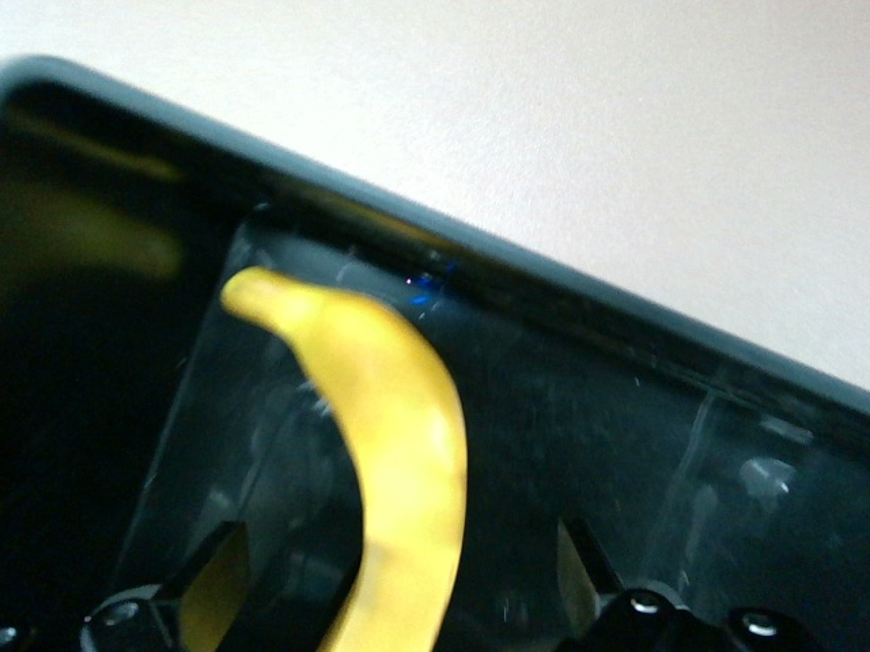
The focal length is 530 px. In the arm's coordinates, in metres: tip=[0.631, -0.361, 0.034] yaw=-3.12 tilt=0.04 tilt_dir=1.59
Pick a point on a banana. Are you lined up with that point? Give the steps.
Banana: at (388, 387)
Spot straight below the gripper: (406, 530)
Offset right in the picture ≈ -0.003 m
Offset up in the picture ≈ 0.047 m
Picture right, in the arm's axes = (cos(yaw), sin(yaw)) = (cos(-3.12), sin(-3.12)) = (-1.000, -0.022)
Picture up, in the arm's axes = (-sin(yaw), cos(yaw)) = (0.022, -1.000)
Move = offset right × picture right + offset up × picture up = -0.003 × (-1.000, -0.022) + 0.047 × (0.022, -1.000) = (0.004, -0.047) m
Target = tip + move = (0.631, -0.361) + (0.004, -0.047) = (0.635, -0.408) m
Distance to move = √(0.004² + (-0.047)²) = 0.047 m
Lined up (within 0.02 m)? 0.047 ≥ 0.02, so no
